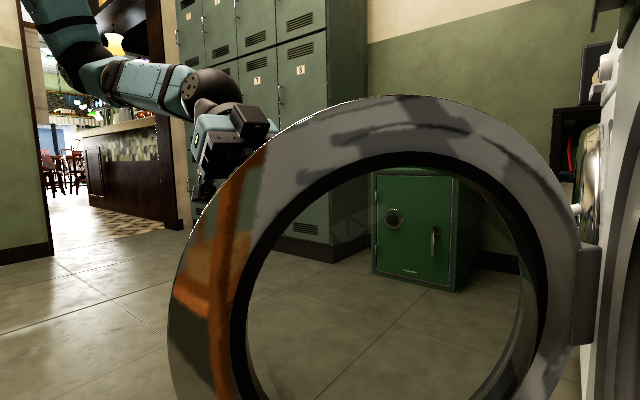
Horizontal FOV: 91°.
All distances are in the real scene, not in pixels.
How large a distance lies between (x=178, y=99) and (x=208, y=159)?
137mm

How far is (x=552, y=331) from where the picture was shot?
1.193 feet

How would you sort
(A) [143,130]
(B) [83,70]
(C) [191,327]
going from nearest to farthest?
1. (C) [191,327]
2. (B) [83,70]
3. (A) [143,130]

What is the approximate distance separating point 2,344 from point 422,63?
2.19 meters

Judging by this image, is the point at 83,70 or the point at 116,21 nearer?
the point at 83,70

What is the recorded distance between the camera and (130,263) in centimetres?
191.3

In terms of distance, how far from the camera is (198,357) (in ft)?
0.93

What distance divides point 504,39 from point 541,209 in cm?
155.7

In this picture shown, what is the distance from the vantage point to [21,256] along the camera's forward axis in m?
1.99

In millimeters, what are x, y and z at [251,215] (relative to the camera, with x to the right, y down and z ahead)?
(-60, 14, 276)

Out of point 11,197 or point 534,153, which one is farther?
point 11,197

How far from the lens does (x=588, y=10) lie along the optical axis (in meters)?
1.33

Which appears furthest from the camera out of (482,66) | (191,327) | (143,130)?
(143,130)

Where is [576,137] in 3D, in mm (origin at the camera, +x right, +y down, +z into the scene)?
(1133, -276, 1398)

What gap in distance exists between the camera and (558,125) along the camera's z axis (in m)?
1.15

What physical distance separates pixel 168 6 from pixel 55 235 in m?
2.15

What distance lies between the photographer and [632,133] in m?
0.27

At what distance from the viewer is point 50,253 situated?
6.869 ft

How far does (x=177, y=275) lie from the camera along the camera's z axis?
269 millimetres

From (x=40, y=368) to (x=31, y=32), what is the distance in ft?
7.42

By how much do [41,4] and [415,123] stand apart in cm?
64.9

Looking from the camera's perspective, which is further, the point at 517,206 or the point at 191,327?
the point at 517,206

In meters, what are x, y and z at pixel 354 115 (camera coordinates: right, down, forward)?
(0.031, -0.076, 0.284)
